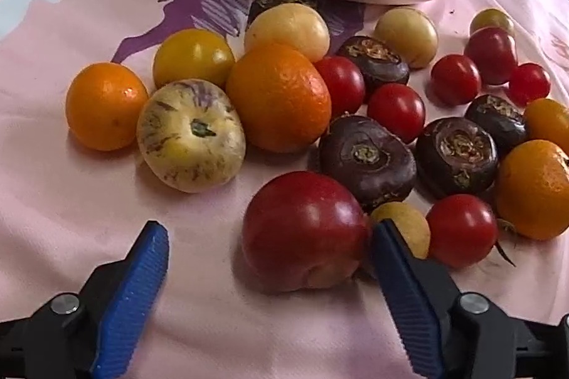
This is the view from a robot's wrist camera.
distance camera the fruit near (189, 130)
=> Around 12.9 centimeters.
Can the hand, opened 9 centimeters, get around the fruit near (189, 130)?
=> Yes.
